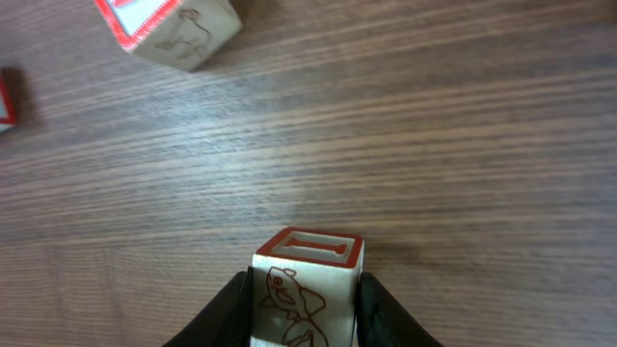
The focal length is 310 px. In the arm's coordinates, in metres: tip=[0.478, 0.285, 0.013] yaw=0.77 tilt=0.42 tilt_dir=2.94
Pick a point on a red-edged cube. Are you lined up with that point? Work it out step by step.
Red-edged cube: pixel (308, 262)
Where the gripper would land: (304, 287)
Gap right in the picture ≈ 0.003 m
Gap up in the picture ≈ 0.011 m
Picture right, in the arm's axes = (cos(yaw), sin(yaw)) = (cos(0.77), sin(0.77)) = (0.718, 0.696)
Picture up, in the arm's axes = (-sin(yaw), cos(yaw)) = (-0.696, 0.718)
Move = gap right * picture right + gap up * picture up = 0.003 * (0.718, 0.696) + 0.011 * (-0.696, 0.718) = (-0.006, 0.010) m
Target = tip + move = (0.478, 0.285) + (-0.006, 0.010) = (0.472, 0.295) m
Distance to move = sqrt((-0.006)^2 + 0.010^2) = 0.012 m
Lined up (within 0.02 m)? 0.012 < 0.02, so yes
